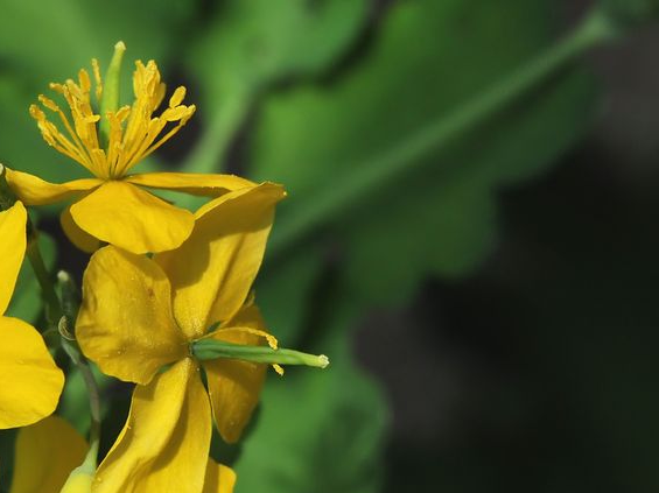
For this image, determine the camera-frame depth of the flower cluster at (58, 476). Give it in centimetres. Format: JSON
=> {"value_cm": 13}
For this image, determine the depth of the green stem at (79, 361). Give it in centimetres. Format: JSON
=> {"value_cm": 12}
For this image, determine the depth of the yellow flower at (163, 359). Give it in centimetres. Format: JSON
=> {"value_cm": 12}
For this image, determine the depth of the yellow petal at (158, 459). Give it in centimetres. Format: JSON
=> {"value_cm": 12}
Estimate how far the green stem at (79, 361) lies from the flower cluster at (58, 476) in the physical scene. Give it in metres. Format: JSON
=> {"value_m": 0.01}
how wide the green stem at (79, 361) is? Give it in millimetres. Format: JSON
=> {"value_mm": 1}
